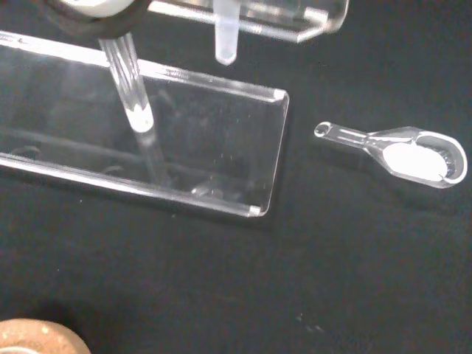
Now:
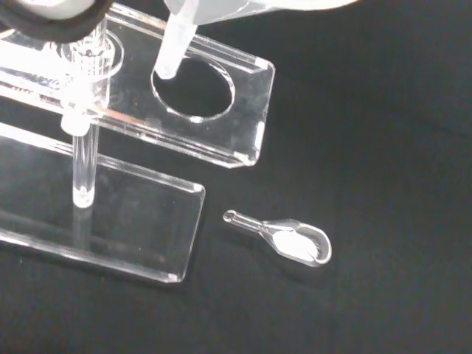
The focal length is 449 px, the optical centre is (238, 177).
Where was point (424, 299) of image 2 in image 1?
out of view
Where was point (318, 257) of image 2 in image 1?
[448, 175]
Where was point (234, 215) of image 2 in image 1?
[329, 128]
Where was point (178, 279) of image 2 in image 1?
[262, 213]
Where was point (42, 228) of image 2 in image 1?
[99, 160]
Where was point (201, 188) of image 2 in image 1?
[284, 95]
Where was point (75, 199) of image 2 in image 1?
[131, 121]
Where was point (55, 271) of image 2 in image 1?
[118, 208]
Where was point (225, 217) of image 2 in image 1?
[317, 131]
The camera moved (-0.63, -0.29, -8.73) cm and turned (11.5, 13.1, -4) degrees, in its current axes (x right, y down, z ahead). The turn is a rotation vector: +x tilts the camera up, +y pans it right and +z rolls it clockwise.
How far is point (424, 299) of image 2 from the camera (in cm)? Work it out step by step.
Same point in image 1: out of view, so can't triangulate
Estimated depth ≈ 44.6 cm
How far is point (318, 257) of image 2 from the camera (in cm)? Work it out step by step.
Same point in image 1: (448, 175)
Lens distortion: small
With the camera's turn undone = (448, 175) rotated by (-11.5, -13.1, 4) degrees = (333, 274)
Disparity in y = 274 - 257 = 17 px
Pixels from centre = 274 - 177 = 97 px
Depth = (focal length * move down - pixels from centre * move ahead) / disparity = (449 * (-0.29) - 97 * (-8.73)) / 17 = (-130.21 - (-846.81)) / 17 = 716.6 / 17 = 42.2 cm
